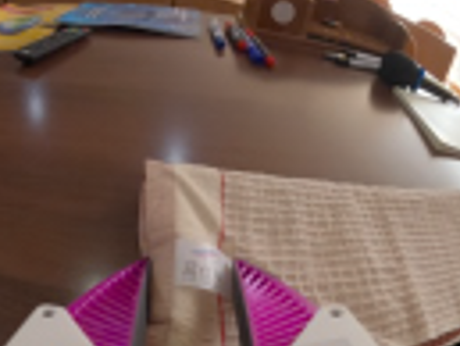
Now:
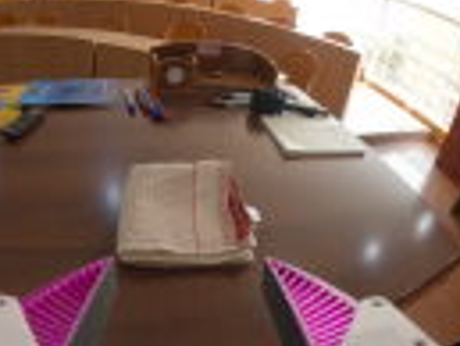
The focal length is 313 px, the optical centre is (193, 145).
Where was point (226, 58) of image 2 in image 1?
[345, 7]
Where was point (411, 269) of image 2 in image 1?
out of view
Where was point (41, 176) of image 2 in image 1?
[49, 123]
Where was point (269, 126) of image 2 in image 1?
[409, 104]
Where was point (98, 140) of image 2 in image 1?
[161, 78]
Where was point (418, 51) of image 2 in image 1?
out of view
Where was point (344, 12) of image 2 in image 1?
[433, 5]
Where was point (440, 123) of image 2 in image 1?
out of view
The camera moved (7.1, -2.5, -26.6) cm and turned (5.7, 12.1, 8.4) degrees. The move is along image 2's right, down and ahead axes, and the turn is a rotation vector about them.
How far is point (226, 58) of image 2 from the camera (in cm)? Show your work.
Match in image 1: (345, 7)
Lens distortion: too large to triangulate
Estimated depth ≈ 101.7 cm
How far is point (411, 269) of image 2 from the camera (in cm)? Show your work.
Match in image 1: out of view, so can't triangulate
Estimated depth ≈ 41.8 cm
